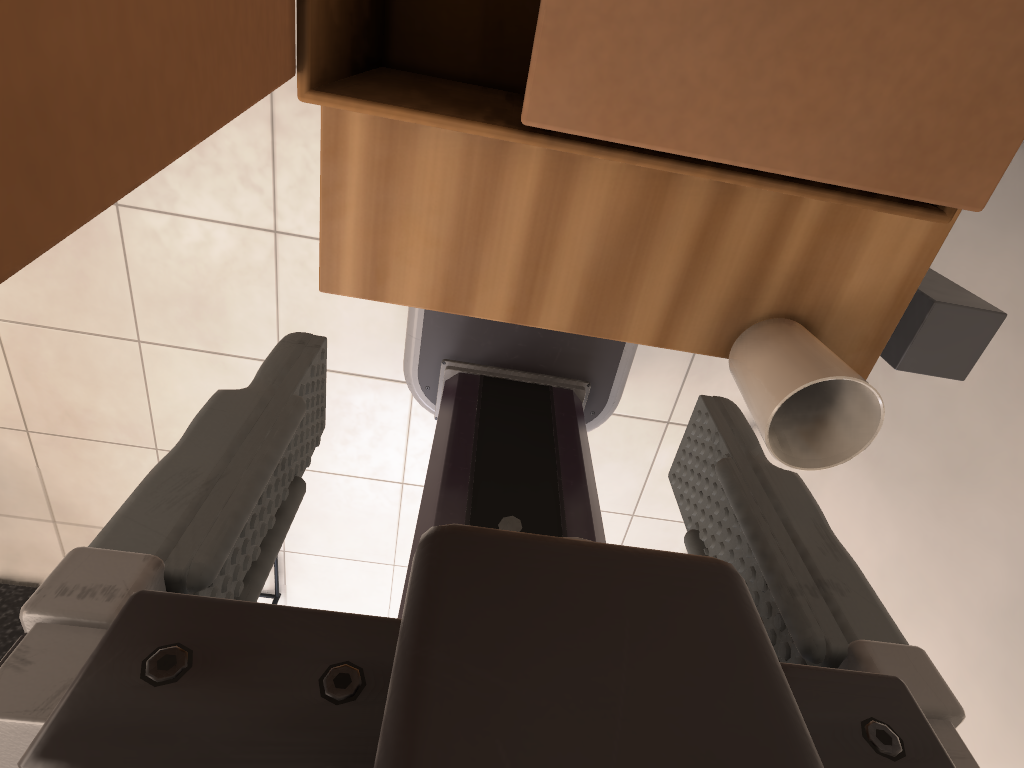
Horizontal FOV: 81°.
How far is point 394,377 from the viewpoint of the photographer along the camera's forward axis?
1.348m

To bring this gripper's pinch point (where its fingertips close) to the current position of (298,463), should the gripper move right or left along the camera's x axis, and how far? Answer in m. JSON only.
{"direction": "left", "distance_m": 0.048}

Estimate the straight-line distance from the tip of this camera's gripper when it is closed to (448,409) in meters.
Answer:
0.792

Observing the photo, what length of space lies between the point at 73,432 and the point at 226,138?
0.848 meters

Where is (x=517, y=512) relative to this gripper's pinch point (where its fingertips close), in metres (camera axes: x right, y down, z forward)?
(0.008, 0.156, 0.602)

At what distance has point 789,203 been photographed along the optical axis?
374 millimetres

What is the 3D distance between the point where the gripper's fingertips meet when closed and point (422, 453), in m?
1.329

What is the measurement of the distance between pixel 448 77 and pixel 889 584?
3.191 ft

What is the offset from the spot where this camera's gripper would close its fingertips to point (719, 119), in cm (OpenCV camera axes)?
(7.4, -10.1, 5.4)

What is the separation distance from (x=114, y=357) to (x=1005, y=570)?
162.8 cm

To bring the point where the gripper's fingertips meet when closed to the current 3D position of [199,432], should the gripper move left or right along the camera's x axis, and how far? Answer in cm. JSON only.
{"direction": "left", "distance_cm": 5.5}

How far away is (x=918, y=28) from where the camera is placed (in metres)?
0.197

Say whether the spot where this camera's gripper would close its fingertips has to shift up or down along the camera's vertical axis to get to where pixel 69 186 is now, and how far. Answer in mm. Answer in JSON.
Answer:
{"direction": "up", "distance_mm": 29}

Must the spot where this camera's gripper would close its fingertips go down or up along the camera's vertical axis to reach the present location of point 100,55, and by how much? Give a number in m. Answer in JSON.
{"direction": "up", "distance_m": 0.047}

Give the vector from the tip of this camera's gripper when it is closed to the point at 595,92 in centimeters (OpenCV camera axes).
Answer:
(3.0, -10.8, 4.9)

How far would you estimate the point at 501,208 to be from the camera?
37.7cm

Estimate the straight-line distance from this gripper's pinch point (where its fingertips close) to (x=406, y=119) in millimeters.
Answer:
129

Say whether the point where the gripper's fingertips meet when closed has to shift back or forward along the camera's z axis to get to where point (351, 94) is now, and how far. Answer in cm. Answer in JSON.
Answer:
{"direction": "forward", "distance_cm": 6.6}

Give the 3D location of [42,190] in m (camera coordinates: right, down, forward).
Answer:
(-0.049, -0.020, 0.062)

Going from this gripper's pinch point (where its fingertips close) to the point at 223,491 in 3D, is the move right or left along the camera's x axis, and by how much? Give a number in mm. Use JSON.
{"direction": "left", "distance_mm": 46}
